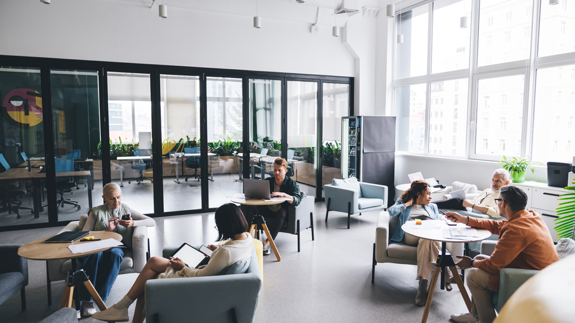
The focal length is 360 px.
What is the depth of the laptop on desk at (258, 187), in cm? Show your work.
Edge pixels: (243, 188), (269, 188)
True size ~ 34.9 cm
Size in the image = 269 - 243 = 26 px
Distance = focal length * true size / size in the image = 360 * 34.9 / 26 = 483.2 cm
